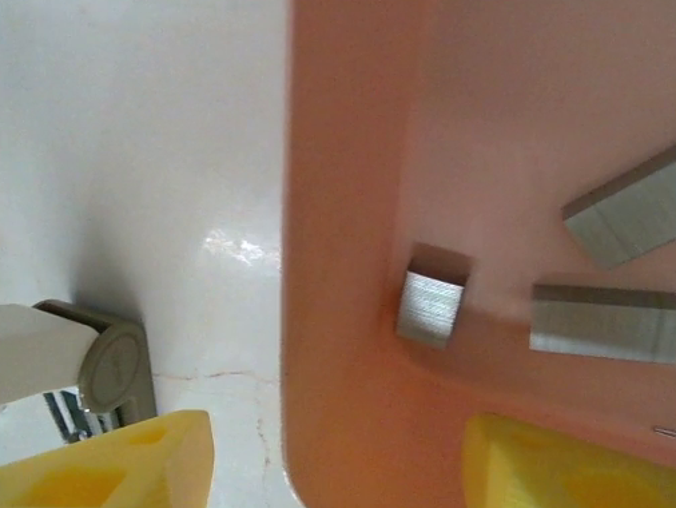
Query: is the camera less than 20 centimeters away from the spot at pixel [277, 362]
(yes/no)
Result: yes
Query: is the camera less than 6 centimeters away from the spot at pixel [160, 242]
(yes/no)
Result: no
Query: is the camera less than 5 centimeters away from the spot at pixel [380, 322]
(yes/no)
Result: no
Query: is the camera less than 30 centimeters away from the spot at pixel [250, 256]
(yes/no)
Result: yes
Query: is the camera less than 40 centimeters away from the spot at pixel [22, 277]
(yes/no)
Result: yes
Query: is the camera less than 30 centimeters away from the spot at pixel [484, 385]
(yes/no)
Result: yes
